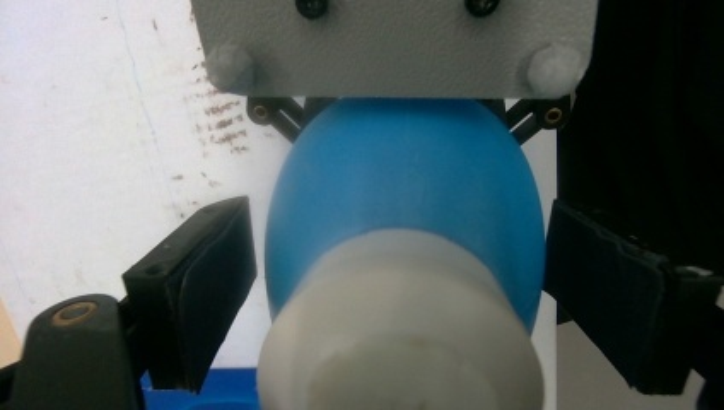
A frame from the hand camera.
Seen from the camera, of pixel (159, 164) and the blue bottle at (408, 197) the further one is pixel (159, 164).
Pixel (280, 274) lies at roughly 0.08 metres from the camera.
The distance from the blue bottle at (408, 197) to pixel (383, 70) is 0.02 metres.
